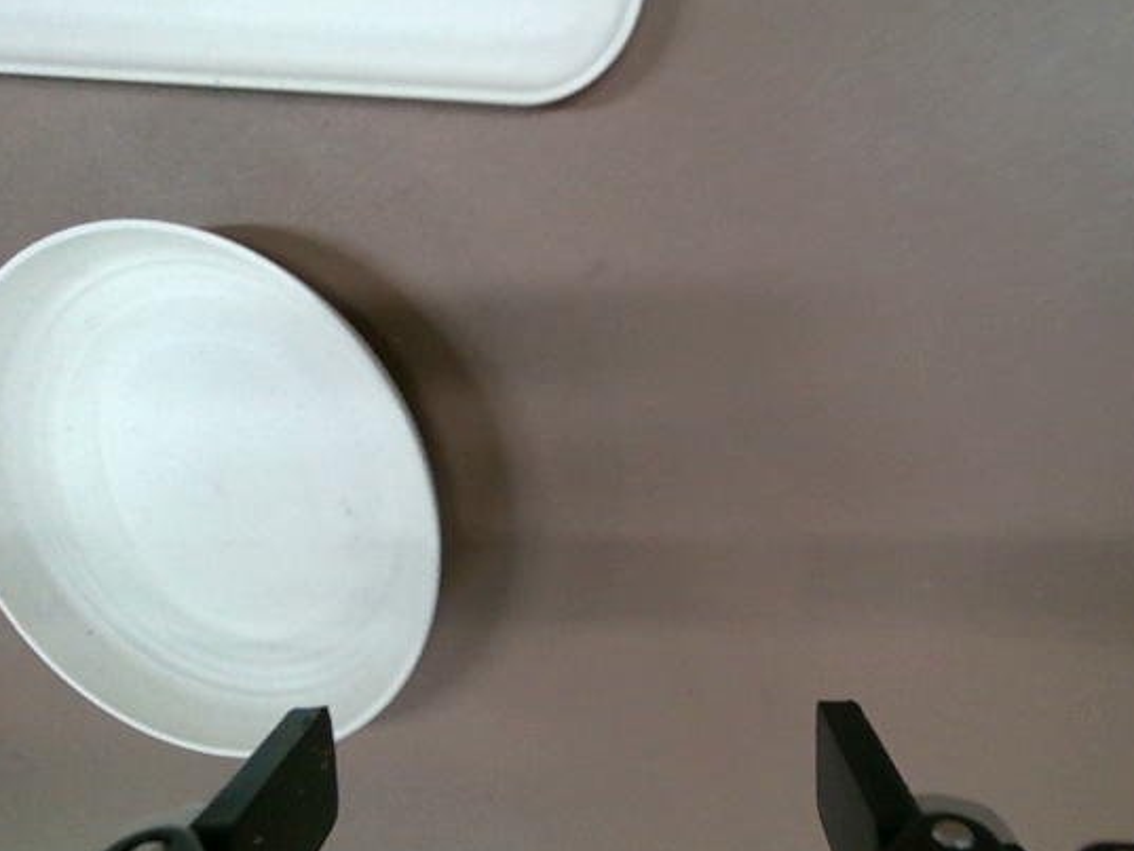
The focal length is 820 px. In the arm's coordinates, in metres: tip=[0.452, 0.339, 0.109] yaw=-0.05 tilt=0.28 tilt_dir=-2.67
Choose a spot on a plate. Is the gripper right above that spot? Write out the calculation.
Plate: pixel (193, 482)
Spot straight below the gripper: (675, 523)
Offset right in the picture ≈ -0.182 m
Offset up in the picture ≈ 0.002 m
Picture right, in the arm's axes = (cos(yaw), sin(yaw)) = (cos(-0.05), sin(-0.05)) = (0.999, -0.050)
Picture up, in the arm's axes = (-sin(yaw), cos(yaw)) = (0.050, 0.999)
Move = offset right * picture right + offset up * picture up = -0.182 * (0.999, -0.050) + 0.002 * (0.050, 0.999) = (-0.182, 0.011) m
Goal = tip + move = (0.452, 0.339) + (-0.182, 0.011) = (0.270, 0.350) m
Length of the move = sqrt((-0.182)^2 + 0.011^2) = 0.182 m
Lined up (within 0.02 m)? 0.182 >= 0.02, so no
